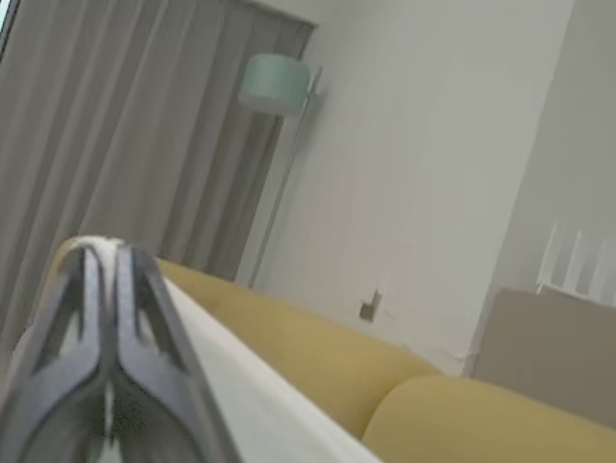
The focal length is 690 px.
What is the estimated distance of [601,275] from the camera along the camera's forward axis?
1.81 m

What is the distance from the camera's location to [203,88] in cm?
347.5

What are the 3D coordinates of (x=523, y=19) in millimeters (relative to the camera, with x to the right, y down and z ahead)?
(550, -564, 2030)

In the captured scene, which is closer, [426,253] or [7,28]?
[426,253]

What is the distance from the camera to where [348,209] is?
2.61 meters

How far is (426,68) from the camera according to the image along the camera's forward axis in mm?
2437

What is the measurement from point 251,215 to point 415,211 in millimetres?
1499

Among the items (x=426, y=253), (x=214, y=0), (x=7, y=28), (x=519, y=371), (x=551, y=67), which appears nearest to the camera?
(x=519, y=371)

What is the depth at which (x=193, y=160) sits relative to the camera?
346.7 cm

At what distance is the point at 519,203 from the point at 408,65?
3.092ft

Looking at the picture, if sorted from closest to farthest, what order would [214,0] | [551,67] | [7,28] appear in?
[551,67]
[7,28]
[214,0]

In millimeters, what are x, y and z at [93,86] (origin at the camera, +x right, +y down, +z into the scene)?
(-1030, -717, 3260)

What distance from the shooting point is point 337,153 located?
9.471 feet

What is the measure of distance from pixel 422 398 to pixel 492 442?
216 mm

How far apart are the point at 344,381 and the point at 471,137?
0.84m

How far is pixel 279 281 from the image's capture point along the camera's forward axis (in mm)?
2997

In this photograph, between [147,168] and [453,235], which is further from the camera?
[147,168]

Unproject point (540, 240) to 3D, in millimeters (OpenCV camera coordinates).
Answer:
(522, 19, 1826)

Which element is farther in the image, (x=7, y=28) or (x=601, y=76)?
(x=7, y=28)

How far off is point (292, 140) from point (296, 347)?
5.930 ft

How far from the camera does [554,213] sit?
183.8cm

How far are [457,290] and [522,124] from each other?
432 mm

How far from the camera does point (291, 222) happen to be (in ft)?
10.18
